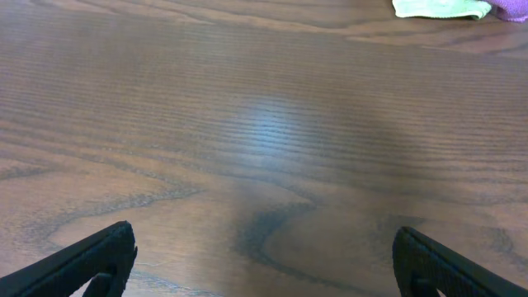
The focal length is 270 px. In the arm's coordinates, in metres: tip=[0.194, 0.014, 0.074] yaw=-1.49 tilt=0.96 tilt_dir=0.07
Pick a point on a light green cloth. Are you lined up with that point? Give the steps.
Light green cloth: pixel (457, 11)
Going straight down, the gripper lands at: (259, 270)
Error right in the image ≈ 0.210 m
Error up in the image ≈ 0.256 m
Image right, in the arm's axes = (cos(yaw), sin(yaw)) = (cos(-1.49), sin(-1.49)) = (0.081, -0.997)
Image up, in the arm's axes = (-sin(yaw), cos(yaw)) = (0.997, 0.081)
Move = error right * image right + error up * image up = 0.210 * (0.081, -0.997) + 0.256 * (0.997, 0.081) = (0.272, -0.189) m
New position = tip + move = (0.194, 0.014) + (0.272, -0.189) = (0.466, -0.175) m
Distance to move = sqrt(0.272^2 + (-0.189)^2) = 0.331 m
Lined up (within 0.02 m)? 0.331 >= 0.02, so no
